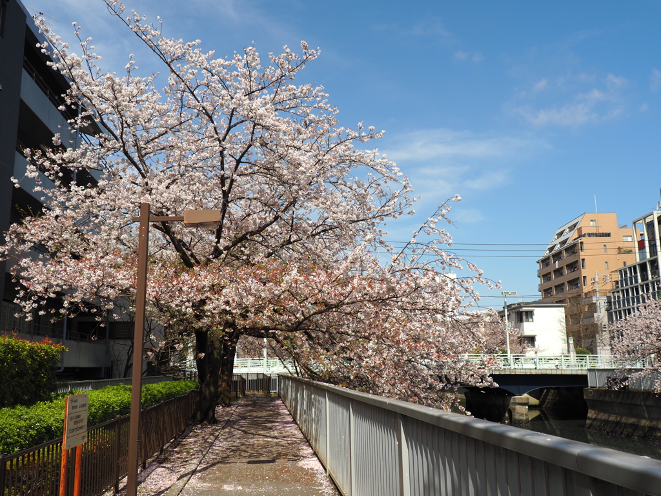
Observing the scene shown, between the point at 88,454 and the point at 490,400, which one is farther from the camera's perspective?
the point at 490,400

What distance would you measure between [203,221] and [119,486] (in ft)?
15.6

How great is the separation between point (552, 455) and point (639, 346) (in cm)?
5213

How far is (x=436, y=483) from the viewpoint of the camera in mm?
3691

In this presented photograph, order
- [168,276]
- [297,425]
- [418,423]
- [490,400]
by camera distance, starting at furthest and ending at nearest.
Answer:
[490,400] > [297,425] > [168,276] > [418,423]

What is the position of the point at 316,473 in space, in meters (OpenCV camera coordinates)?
(-0.25, 4.13, 9.80)

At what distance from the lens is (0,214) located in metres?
20.8

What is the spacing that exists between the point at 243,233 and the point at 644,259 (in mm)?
74381

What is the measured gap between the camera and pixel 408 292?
42.1 ft

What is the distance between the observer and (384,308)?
42.7 ft

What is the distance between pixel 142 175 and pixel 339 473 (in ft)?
36.4

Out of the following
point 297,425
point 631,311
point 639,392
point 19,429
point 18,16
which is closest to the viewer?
point 19,429

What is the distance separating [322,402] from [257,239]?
7.73m

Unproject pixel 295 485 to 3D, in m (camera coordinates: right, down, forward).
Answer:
(-0.58, 3.94, 8.89)

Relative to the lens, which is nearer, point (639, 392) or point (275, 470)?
point (275, 470)

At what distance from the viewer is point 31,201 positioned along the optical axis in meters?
24.9

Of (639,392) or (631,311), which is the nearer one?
(639,392)

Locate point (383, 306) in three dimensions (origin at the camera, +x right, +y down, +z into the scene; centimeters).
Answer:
(128, 143, 1307)

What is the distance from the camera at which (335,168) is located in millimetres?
15547

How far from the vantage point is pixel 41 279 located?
14609mm

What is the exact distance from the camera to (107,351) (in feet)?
122

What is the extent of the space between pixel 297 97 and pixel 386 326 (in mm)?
7354

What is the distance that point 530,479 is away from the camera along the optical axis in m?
2.43
